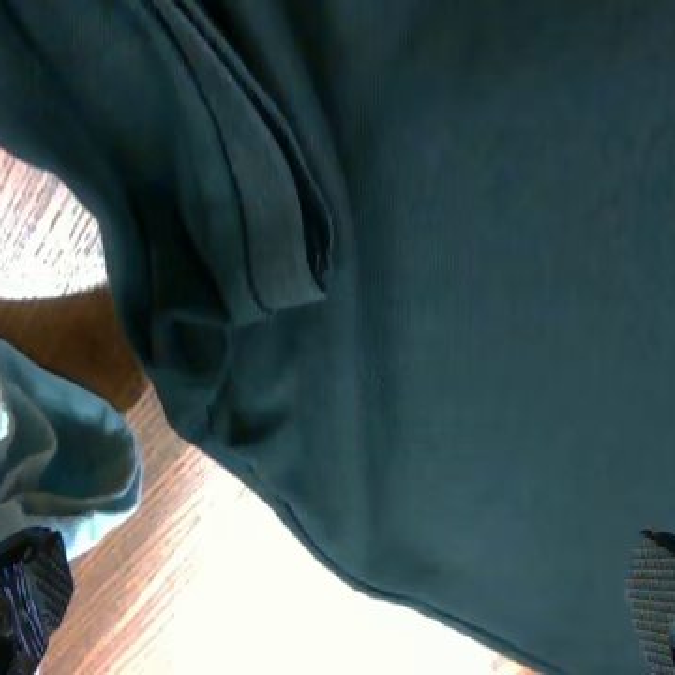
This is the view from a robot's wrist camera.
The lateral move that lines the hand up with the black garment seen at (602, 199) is 2.6 inches right.
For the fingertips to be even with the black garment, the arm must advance 3.3 inches.
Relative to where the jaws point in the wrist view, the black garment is 1.5 inches up.
